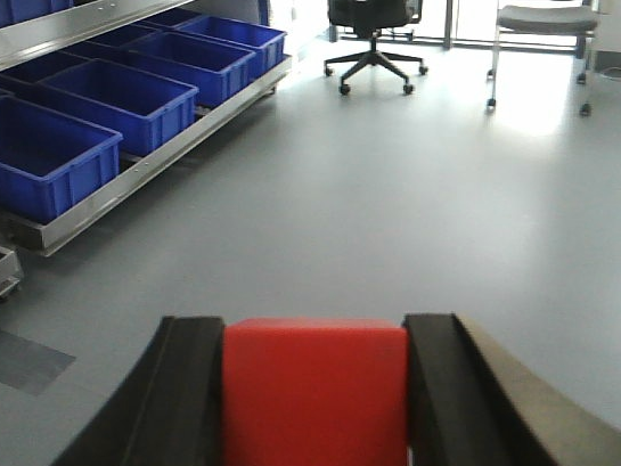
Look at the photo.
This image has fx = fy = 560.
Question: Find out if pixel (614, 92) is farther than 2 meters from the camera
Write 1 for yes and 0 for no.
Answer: 1

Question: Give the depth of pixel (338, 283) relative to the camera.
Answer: 1.72 meters

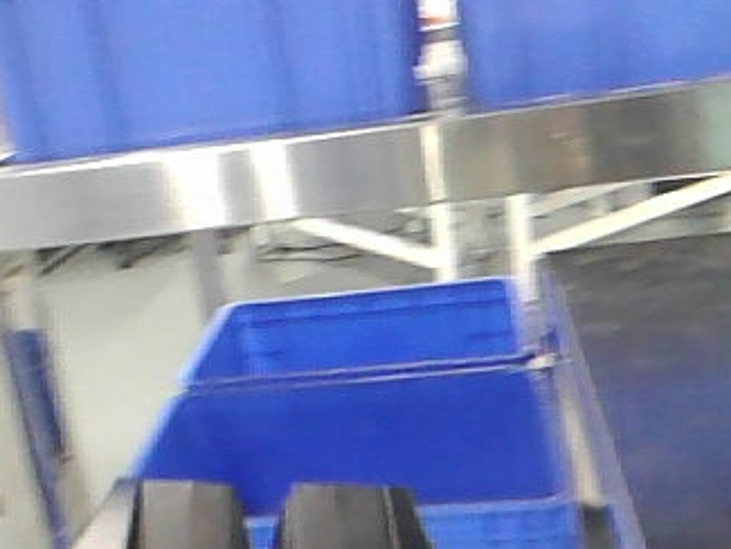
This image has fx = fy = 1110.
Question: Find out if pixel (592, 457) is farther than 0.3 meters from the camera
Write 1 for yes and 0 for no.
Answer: 1

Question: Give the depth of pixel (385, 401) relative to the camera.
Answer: 1.29 meters

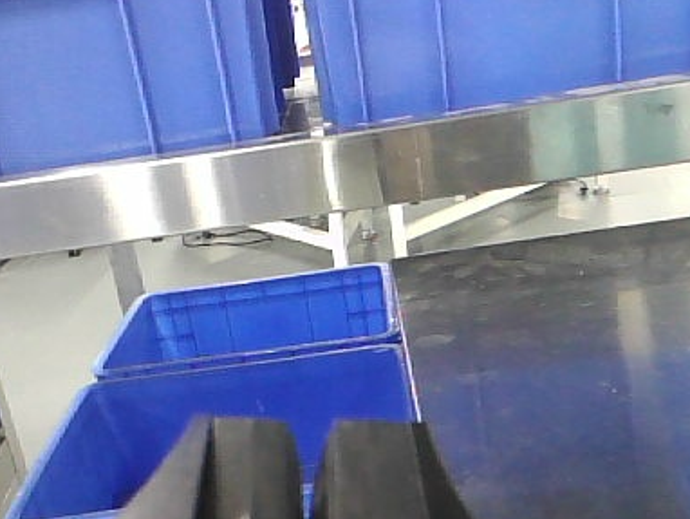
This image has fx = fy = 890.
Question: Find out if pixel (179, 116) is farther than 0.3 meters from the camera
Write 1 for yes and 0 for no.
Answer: 1

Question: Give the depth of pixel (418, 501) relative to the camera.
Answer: 0.10 meters

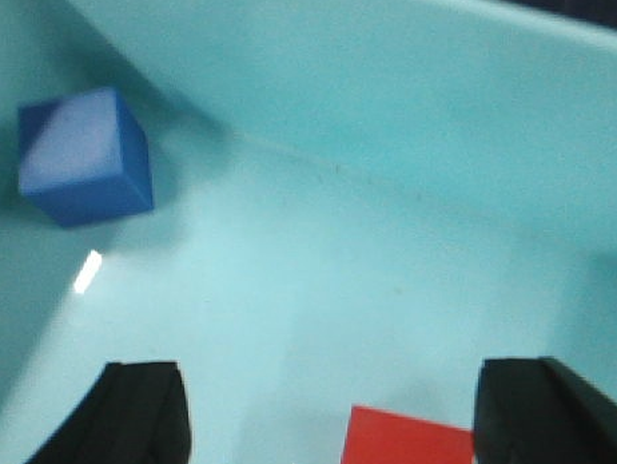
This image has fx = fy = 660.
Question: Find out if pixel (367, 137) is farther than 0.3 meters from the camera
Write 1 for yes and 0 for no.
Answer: 0

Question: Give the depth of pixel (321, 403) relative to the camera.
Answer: 0.23 meters

